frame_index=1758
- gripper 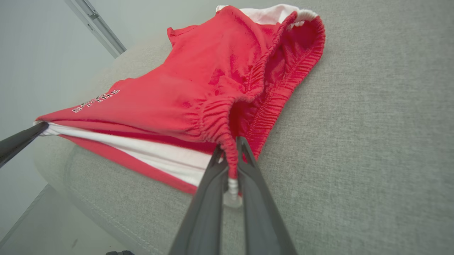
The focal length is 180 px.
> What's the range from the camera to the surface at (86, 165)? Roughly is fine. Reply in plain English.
The scene depth at the surface at (86, 165) is 23 centimetres.
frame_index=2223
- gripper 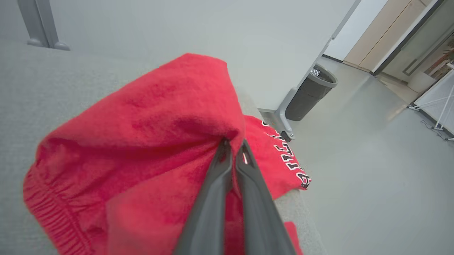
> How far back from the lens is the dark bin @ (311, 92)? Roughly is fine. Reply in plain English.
The dark bin @ (311, 92) has a depth from the camera of 97 centimetres.
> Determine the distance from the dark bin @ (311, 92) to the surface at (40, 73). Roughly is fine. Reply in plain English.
The estimated distance from the surface at (40, 73) to the dark bin @ (311, 92) is 105 centimetres.
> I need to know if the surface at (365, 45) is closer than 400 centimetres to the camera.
yes
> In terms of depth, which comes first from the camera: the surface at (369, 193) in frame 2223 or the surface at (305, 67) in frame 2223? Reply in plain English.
Depth-wise, of the surface at (369, 193) in frame 2223 and the surface at (305, 67) in frame 2223, the nearer is the surface at (305, 67) in frame 2223.
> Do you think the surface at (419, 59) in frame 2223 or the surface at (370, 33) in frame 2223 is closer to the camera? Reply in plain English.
Between the surface at (419, 59) in frame 2223 and the surface at (370, 33) in frame 2223, the lens is nearest to the surface at (370, 33) in frame 2223.
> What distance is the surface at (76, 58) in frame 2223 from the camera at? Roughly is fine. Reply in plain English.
The camera sees the surface at (76, 58) in frame 2223 at a depth of 28 centimetres.
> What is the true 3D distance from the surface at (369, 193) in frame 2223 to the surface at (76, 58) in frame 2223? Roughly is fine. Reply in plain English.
distance from the surface at (369, 193) in frame 2223 to the surface at (76, 58) in frame 2223 is roughly 134 centimetres
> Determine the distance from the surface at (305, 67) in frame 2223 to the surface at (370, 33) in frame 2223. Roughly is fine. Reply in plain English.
The vector from the surface at (305, 67) in frame 2223 to the surface at (370, 33) in frame 2223 has a length of 282 centimetres.
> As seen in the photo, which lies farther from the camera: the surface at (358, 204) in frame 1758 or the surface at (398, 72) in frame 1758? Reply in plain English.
Between the surface at (358, 204) in frame 1758 and the surface at (398, 72) in frame 1758, the more distant from the lens is the surface at (398, 72) in frame 1758.
